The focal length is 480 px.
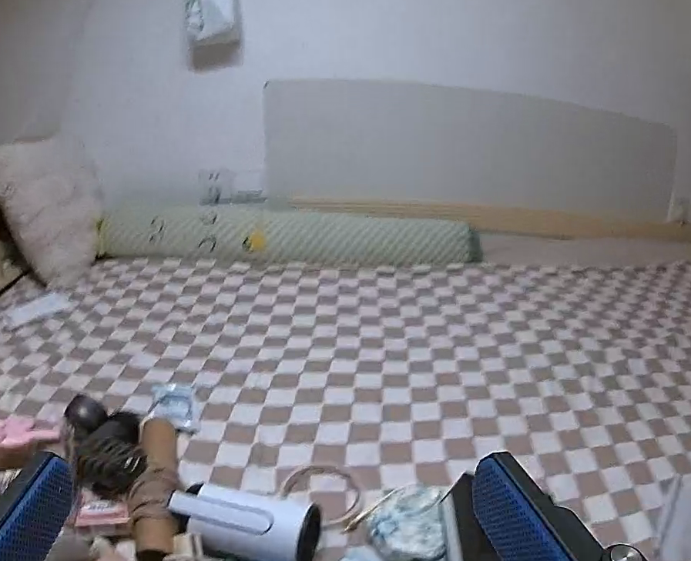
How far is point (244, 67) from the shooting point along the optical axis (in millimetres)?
1040

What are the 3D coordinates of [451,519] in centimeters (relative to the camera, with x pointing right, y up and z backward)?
(10.3, -21.4, -38.8)

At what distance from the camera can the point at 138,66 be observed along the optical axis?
40.18 inches

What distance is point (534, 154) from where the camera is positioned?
44.67 inches

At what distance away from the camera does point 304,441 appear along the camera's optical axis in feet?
1.803

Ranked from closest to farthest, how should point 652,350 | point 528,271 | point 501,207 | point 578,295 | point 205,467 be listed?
point 205,467 < point 652,350 < point 578,295 < point 528,271 < point 501,207

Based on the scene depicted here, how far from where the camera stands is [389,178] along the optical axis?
1.152 m

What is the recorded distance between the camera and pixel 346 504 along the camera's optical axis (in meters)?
0.459

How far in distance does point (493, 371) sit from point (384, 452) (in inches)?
9.85

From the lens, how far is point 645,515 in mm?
417

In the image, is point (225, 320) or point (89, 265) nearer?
point (225, 320)

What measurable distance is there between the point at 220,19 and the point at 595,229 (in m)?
1.088

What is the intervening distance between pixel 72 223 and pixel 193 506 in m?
0.788

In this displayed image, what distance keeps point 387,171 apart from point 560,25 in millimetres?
620

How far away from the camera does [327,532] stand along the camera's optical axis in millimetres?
425

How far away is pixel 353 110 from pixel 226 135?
31.3 cm

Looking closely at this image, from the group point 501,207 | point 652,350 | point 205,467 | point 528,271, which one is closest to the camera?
point 205,467

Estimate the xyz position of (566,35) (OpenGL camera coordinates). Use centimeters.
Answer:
(58.6, 62.8, -101.3)

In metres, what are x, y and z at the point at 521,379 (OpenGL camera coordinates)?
(0.270, -0.142, -0.674)

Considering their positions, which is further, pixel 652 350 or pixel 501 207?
pixel 501 207

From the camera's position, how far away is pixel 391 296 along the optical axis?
3.078 ft

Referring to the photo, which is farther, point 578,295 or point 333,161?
point 333,161

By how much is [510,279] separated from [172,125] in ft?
2.877
